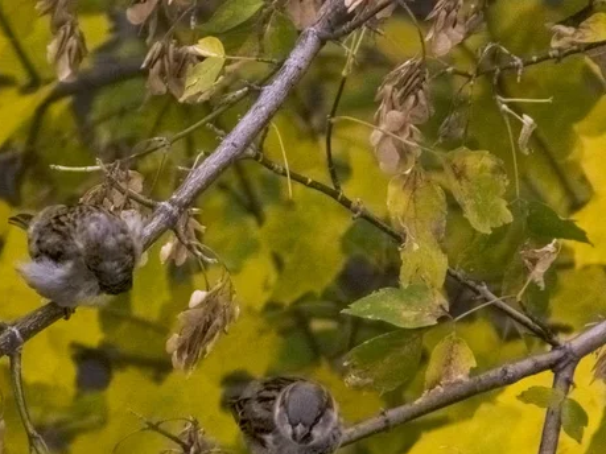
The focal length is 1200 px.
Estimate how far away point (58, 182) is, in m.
1.282
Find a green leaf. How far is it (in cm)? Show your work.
Position in the image: (420, 228)
Opposite edges: (412, 174), (428, 285)
Apparent span = √((428 - 412)² + (285 - 174)²) = 112 px
True span ≈ 8.3 cm
Distance = focal length × true span / apparent span = 1200 × 8.3 / 112 = 88.9 cm
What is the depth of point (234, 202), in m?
1.295
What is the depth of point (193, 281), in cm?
129.4
